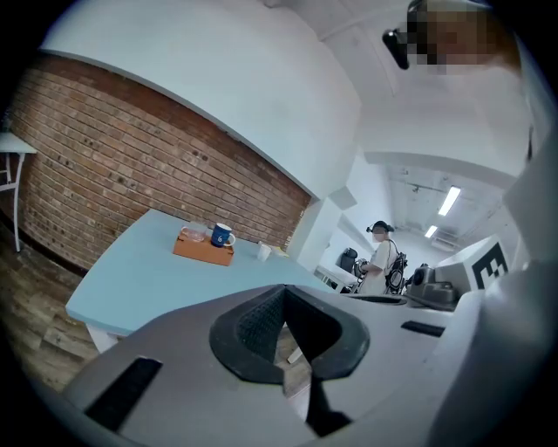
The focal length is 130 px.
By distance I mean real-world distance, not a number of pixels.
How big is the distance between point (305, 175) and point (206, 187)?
788 mm

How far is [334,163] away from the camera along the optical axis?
125.9cm

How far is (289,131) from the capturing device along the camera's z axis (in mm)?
879

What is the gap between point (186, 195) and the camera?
736 mm

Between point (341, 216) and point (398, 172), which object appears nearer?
point (341, 216)

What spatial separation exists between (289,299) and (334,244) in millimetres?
2129

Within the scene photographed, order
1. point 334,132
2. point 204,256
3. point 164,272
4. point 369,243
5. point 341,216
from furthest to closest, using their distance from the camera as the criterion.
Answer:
point 369,243 > point 341,216 > point 334,132 > point 204,256 > point 164,272

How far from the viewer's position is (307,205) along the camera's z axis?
4.593ft

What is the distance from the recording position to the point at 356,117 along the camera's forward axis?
130.0cm

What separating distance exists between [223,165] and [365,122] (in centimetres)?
177.9

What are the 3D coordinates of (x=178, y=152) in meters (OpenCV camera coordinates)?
(-0.637, -0.432, 0.630)

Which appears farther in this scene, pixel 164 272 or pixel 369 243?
pixel 369 243

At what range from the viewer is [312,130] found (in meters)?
0.988

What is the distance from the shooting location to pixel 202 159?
2.401 ft

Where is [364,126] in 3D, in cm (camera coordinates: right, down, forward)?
(104.2, -121.2, 127.1)

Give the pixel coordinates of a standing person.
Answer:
(383,255)

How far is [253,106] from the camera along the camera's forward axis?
675 mm

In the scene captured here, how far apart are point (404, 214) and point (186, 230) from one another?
5.274 m
